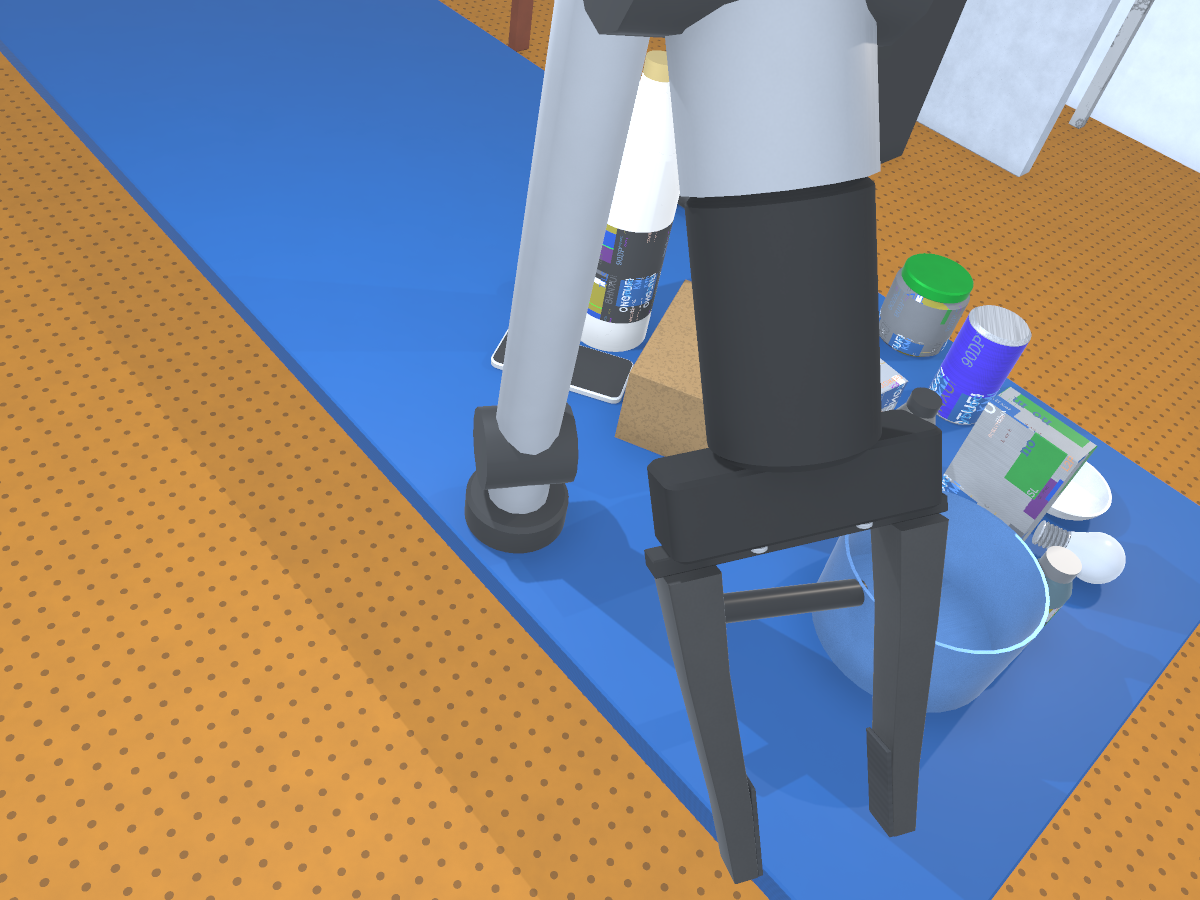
Question: The box at (1016, 461) from the can at (979, 362), distance?
Answer: 19.9 cm

Question: i need the depth for the point at (187, 365)
Answer: 176.3 cm

Question: Roughly how far is the bulb at (1090, 550) from the bottle at (637, 219) in the actual scene?
Answer: 53.2 cm

Question: Give me the depth of the bottle at (637, 219).
Answer: 90.9 cm

Question: Which has the larger depth value, the can at (979, 362) or the point at (707, 288)?
Answer: the can at (979, 362)

